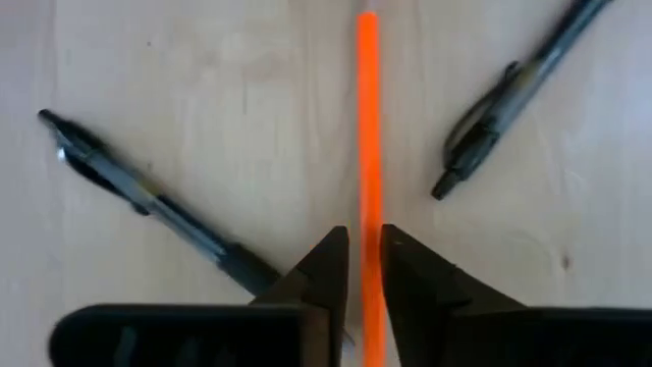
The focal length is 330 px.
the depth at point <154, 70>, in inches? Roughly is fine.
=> That's 5 inches.
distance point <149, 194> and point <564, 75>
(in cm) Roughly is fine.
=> 16 centimetres or so.
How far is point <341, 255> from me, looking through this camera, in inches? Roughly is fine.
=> 3 inches, roughly.
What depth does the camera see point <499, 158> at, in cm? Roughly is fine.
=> 12 centimetres or so.
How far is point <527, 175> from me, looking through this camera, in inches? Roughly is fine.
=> I'd say 5 inches.
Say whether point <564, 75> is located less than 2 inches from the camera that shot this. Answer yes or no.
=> no
